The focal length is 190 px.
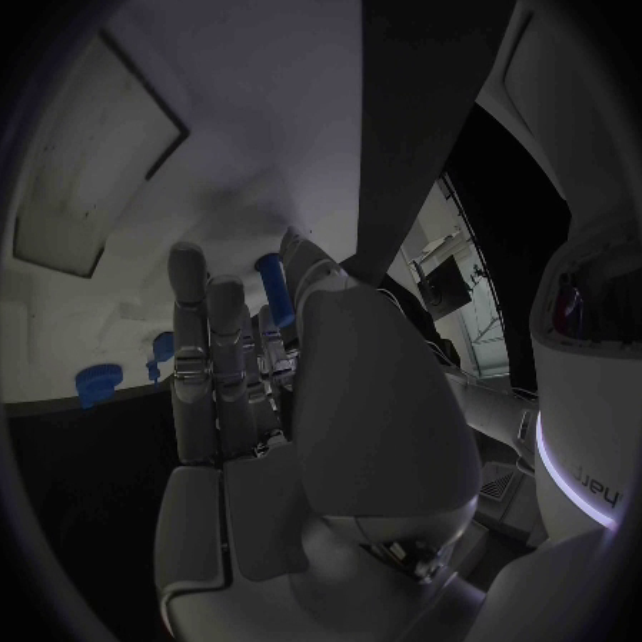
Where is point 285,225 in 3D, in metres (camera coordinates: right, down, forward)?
(-0.023, -0.051, 0.119)

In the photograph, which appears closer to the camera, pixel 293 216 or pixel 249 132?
pixel 249 132

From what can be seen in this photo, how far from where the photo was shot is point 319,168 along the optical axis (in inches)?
3.71

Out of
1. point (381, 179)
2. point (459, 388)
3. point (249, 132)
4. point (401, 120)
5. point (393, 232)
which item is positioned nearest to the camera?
point (249, 132)

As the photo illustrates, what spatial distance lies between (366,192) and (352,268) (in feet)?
0.50

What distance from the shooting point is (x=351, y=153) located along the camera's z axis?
0.09 m

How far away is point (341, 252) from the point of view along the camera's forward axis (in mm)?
212

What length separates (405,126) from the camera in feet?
0.29

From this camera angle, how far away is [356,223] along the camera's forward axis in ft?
0.56

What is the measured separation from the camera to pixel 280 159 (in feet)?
0.26

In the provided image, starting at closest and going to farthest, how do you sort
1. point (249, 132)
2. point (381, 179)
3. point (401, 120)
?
point (249, 132)
point (401, 120)
point (381, 179)

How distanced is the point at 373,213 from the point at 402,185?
35 millimetres

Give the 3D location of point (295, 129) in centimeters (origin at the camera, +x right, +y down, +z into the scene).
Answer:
(-1.1, -6.7, 6.8)

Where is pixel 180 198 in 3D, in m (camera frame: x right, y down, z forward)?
(-0.062, -0.044, 0.065)

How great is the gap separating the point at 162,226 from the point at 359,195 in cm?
13.0

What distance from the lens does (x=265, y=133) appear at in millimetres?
63

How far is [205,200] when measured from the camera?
7.3cm

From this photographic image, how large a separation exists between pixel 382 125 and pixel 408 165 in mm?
53

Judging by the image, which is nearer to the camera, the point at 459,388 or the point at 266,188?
the point at 266,188

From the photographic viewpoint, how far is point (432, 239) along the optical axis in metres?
1.25

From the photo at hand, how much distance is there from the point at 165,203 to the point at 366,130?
10.4 centimetres

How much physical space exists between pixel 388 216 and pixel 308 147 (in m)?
0.14

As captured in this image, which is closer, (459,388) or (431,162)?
(431,162)
